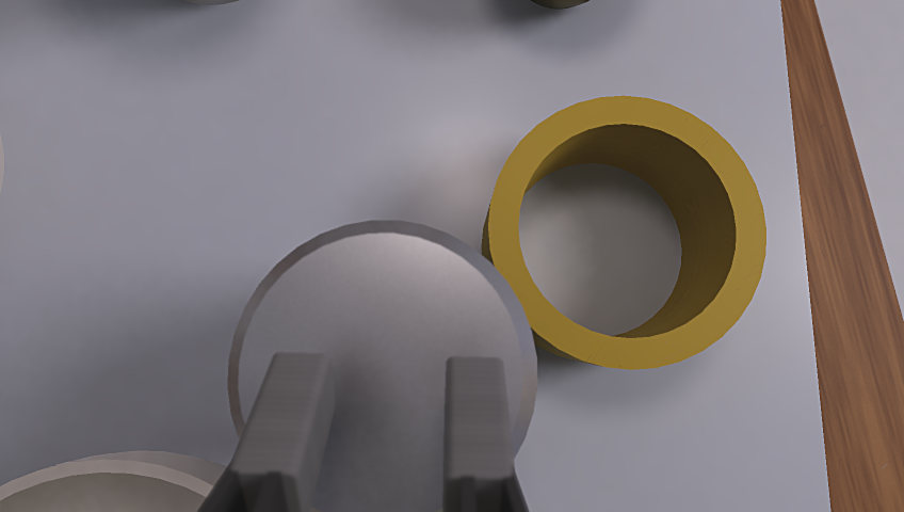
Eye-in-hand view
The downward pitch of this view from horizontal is 82 degrees.
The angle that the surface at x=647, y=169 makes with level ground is 90 degrees.
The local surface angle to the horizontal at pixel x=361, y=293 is 0 degrees.
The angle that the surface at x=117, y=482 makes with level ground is 56 degrees.
